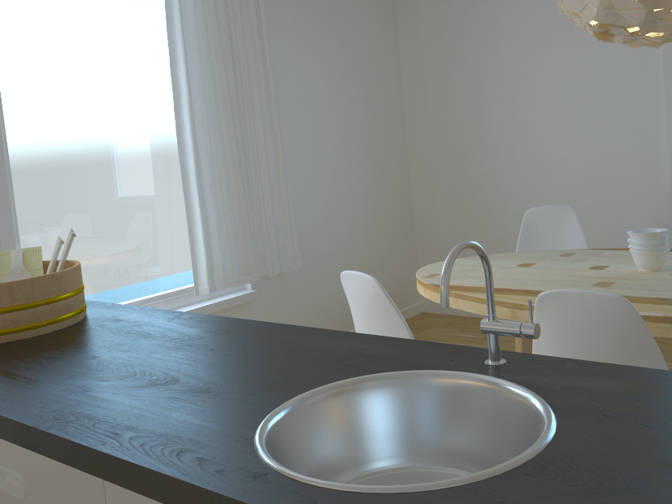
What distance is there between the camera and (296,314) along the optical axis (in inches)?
178

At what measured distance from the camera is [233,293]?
4176 millimetres

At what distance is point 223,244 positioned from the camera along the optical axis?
154 inches

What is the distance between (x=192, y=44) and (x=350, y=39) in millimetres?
1429

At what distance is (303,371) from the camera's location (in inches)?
49.3

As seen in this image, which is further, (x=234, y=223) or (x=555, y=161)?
(x=555, y=161)

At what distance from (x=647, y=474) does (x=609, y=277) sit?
6.97ft

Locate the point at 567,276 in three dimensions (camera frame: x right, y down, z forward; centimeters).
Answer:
(93, 10, 286)

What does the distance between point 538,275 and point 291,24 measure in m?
2.38

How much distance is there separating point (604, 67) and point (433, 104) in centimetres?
127

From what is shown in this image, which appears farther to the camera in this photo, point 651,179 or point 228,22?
point 651,179

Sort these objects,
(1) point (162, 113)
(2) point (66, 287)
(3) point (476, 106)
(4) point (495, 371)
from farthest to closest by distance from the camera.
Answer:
(3) point (476, 106), (1) point (162, 113), (2) point (66, 287), (4) point (495, 371)

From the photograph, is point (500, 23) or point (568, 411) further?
point (500, 23)

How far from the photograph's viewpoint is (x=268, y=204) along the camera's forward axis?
4.15 m

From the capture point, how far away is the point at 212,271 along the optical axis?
3.90 metres

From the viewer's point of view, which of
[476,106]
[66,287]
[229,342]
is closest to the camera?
[229,342]

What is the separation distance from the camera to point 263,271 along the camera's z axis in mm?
4158

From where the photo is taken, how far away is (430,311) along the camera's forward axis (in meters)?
5.51

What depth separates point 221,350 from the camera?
144cm

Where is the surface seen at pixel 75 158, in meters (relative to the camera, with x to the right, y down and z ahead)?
(-1.25, -0.45, 3.46)

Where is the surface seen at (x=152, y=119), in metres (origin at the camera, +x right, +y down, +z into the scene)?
(-0.97, -0.69, 3.77)

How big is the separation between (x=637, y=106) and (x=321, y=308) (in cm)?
232

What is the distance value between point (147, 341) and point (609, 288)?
5.69 feet
